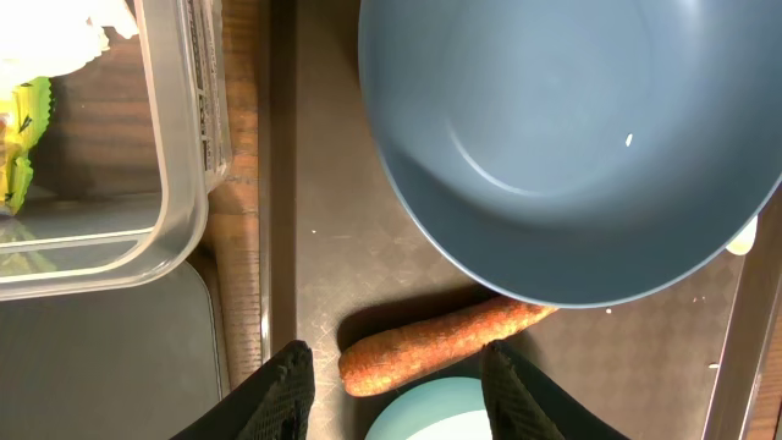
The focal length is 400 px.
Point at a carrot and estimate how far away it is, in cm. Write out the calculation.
Pixel: (403, 353)
Edges: (439, 317), (454, 362)
Size in pixels = √((454 − 439)² + (362 − 317)²) = 47 px
Actual size ≈ 2.2 cm
Depth = focal length × actual size / size in pixels = 400 × 2.2 / 47 = 18.7 cm
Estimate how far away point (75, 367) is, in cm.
18.2
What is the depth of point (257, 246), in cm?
18.8
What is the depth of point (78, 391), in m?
0.18
